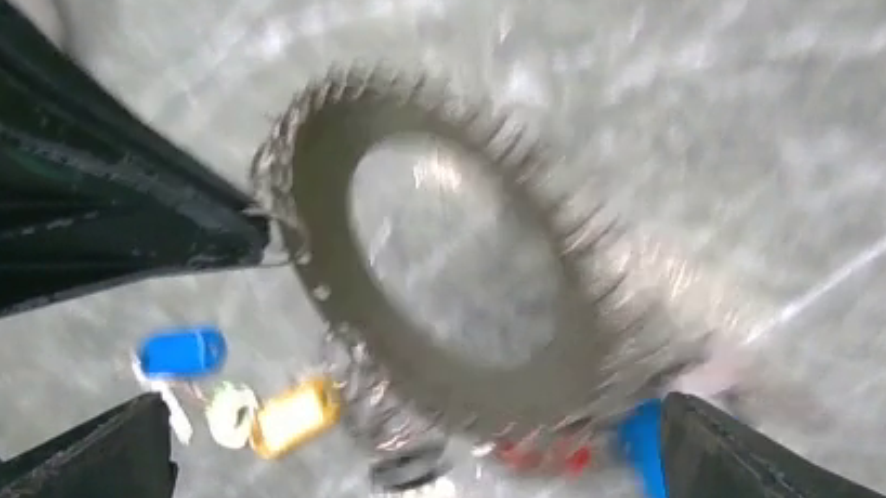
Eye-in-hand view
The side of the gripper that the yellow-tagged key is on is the left.
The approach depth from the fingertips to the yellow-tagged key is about 12.1 centimetres.
